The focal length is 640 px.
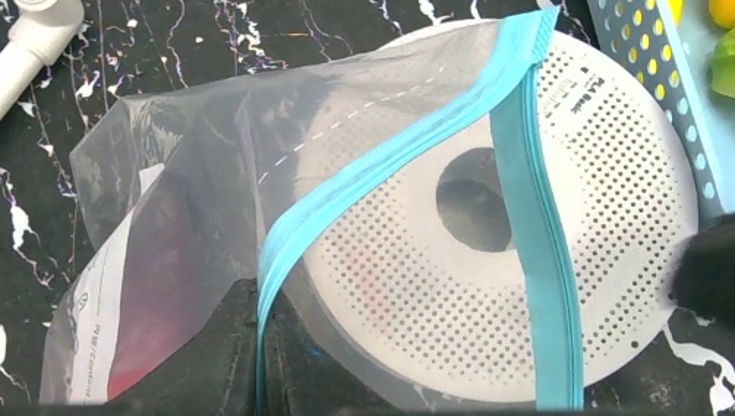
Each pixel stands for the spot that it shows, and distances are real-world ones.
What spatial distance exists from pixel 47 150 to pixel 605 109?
1.087ft

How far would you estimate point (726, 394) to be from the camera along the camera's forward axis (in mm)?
384

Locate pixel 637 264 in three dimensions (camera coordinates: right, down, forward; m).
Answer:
(0.129, 0.028, 0.329)

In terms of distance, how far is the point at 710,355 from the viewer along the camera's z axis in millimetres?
389

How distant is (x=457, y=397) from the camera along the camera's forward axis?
12.11 inches

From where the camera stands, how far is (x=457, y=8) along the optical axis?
430 mm

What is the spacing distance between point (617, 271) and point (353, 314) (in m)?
0.129

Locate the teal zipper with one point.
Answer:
[362, 175]

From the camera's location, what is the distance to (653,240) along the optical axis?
333mm

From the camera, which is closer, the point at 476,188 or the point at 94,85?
the point at 476,188

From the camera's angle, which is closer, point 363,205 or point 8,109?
point 363,205

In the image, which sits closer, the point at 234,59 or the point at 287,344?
the point at 287,344

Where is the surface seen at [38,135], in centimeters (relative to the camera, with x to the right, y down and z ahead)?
(-21.6, -4.8, 39.0)

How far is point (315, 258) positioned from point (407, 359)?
6.6cm

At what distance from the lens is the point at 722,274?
0.312 feet

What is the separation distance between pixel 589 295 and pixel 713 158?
3.34 inches

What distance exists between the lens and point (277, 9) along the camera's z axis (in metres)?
0.422

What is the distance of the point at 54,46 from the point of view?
385 millimetres
